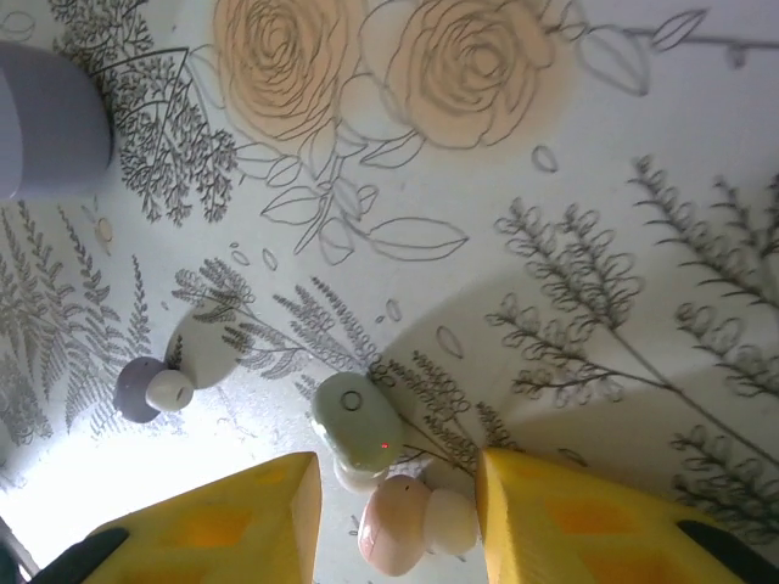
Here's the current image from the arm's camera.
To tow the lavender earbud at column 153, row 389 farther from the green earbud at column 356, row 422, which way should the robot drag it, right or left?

left

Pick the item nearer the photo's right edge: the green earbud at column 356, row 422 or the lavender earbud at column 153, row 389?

the green earbud

